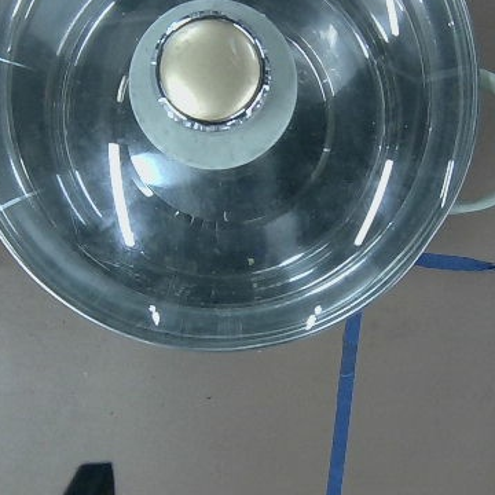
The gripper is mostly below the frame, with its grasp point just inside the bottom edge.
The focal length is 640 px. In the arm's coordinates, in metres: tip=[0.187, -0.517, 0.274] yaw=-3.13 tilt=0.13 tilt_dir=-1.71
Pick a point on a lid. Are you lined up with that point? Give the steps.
Lid: at (216, 107)
Going straight down, the gripper lands at: (269, 332)
Error right in the picture ≈ -0.024 m
Error up in the picture ≈ 0.109 m
Picture right, in the arm's axes = (cos(yaw), sin(yaw)) = (cos(-3.13), sin(-3.13)) = (-1.000, -0.012)
Picture up, in the arm's axes = (-sin(yaw), cos(yaw)) = (0.012, -1.000)
Move = error right · picture right + error up · picture up = -0.024 · (-1.000, -0.012) + 0.109 · (0.012, -1.000) = (0.025, -0.109) m
Goal = tip + move = (0.187, -0.517) + (0.025, -0.109) = (0.212, -0.626) m
Length of the move = √(0.025² + (-0.109)²) = 0.112 m
Lined up (within 0.02 m)? 0.112 ≥ 0.02, so no
